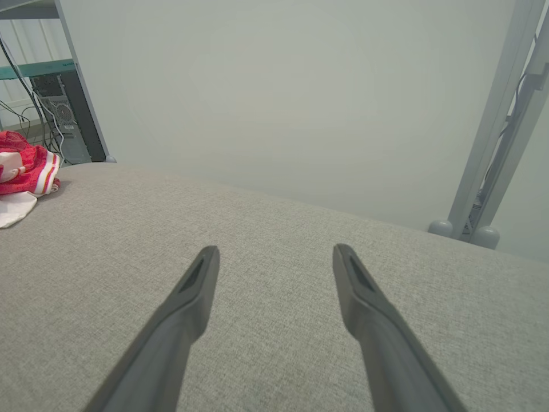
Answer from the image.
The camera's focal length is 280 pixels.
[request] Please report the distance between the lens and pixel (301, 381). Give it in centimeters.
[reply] 13.8 cm
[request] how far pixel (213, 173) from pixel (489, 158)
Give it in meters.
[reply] 0.588 m
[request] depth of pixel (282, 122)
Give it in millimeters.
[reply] 600 mm
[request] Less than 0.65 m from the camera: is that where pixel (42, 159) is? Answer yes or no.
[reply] Yes
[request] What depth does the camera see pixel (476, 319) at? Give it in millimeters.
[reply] 174 mm
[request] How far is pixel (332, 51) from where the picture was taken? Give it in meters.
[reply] 0.504 m
